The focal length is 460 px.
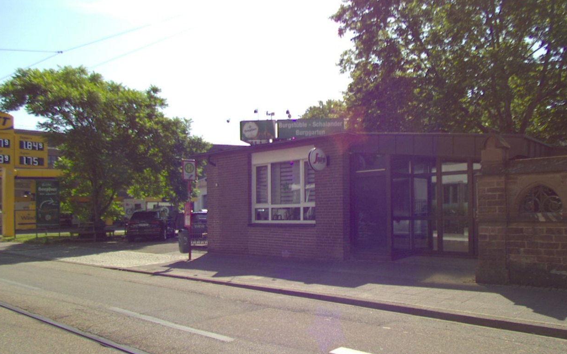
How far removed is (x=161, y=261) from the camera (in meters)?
15.2

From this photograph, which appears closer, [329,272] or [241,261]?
[329,272]

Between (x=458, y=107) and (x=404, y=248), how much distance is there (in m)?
10.0

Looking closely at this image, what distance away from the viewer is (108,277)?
37.2ft

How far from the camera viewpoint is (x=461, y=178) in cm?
1301

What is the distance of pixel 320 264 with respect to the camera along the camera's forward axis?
40.6 ft

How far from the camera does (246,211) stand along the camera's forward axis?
48.6 ft

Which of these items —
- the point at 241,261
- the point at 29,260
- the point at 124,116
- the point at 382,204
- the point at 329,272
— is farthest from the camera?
the point at 124,116

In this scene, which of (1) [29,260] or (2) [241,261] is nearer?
(2) [241,261]

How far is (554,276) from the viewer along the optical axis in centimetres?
791

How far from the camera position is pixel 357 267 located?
11.4m

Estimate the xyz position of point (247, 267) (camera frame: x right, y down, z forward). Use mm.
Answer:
(-966, 2401, 12469)

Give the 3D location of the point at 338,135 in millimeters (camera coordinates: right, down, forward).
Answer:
(1426, -1050, 12160)

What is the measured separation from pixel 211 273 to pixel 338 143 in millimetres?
4734

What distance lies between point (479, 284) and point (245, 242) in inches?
313

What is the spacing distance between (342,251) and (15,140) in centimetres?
2671

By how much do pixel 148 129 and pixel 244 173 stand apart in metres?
10.4

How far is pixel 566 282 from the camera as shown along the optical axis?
7794 mm

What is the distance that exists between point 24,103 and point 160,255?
37.4 ft

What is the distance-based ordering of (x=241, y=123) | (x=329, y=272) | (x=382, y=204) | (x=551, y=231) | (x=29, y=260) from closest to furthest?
(x=551, y=231) → (x=329, y=272) → (x=382, y=204) → (x=241, y=123) → (x=29, y=260)

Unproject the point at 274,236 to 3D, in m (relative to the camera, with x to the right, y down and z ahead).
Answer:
(-0.27, 1.76, 13.95)

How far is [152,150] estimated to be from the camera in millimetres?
27918

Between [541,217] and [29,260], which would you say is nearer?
[541,217]
